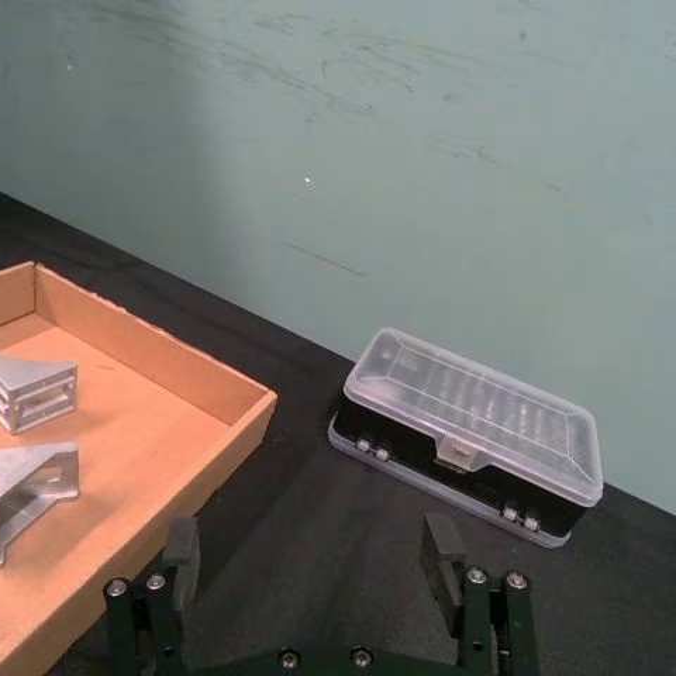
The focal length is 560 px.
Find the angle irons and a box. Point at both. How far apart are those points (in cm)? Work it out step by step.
Angle irons: at (24, 387), depth ≈ 29.6 cm
Box: at (173, 372), depth ≈ 35.9 cm
Difference across the image ≈ 6.9 cm
Depth difference = 35.9 - 29.6 = 6.3 cm
Distance = √(difference across the image² + depth difference²) = √(6.9² + 6.3²) = 9.3 cm
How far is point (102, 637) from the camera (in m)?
0.23
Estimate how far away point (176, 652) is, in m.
0.12
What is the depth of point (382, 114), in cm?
61.2
